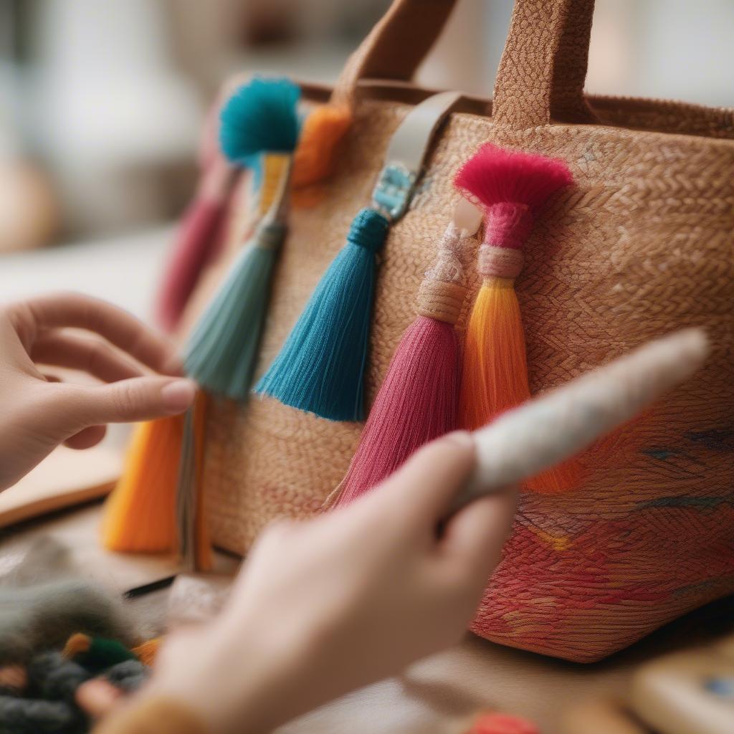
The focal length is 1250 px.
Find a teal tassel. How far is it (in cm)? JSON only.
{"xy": [333, 332], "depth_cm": 56.4}
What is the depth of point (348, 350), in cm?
56.6
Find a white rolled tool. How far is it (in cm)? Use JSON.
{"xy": [580, 413], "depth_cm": 43.0}
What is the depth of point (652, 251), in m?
0.502
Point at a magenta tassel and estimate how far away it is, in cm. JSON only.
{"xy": [416, 379], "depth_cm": 52.8}
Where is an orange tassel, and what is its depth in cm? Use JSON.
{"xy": [497, 292], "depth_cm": 52.4}
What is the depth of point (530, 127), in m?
0.539
